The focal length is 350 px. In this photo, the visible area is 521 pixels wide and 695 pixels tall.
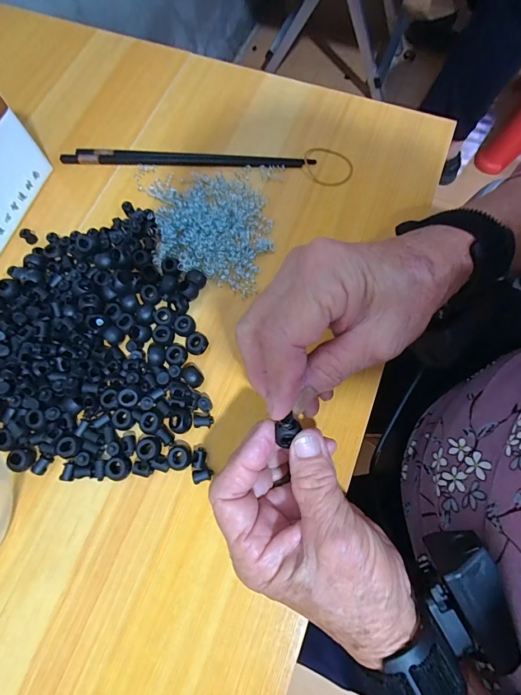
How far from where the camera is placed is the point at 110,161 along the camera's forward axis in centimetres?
35.0

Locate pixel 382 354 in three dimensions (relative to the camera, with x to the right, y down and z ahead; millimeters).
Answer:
(63, 4, 182)

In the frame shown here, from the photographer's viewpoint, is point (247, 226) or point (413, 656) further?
point (247, 226)

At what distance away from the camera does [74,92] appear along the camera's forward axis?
37.9 centimetres

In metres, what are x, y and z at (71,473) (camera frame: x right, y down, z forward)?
(-0.136, 0.091, 0.253)

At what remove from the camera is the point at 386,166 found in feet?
1.142

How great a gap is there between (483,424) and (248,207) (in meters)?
0.270

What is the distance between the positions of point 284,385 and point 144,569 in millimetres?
174

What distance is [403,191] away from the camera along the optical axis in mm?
335

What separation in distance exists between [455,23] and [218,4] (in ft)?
2.370

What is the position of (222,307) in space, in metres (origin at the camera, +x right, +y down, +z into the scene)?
(-0.033, -0.034, 0.303)

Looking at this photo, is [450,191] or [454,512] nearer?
[454,512]

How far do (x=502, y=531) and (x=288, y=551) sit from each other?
14.0 centimetres

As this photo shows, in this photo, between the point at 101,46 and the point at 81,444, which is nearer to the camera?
the point at 81,444

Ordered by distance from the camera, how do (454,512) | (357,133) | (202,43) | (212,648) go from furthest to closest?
(202,43)
(357,133)
(454,512)
(212,648)

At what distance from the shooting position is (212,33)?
3.171 ft

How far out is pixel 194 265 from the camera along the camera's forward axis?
0.301m

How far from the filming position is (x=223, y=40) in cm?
103.2

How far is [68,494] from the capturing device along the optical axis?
25.5 cm

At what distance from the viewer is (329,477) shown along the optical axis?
190mm

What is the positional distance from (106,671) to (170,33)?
108.3 cm

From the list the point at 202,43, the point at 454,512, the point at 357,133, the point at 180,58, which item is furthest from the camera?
the point at 202,43

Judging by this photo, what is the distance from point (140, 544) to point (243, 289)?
0.207 m
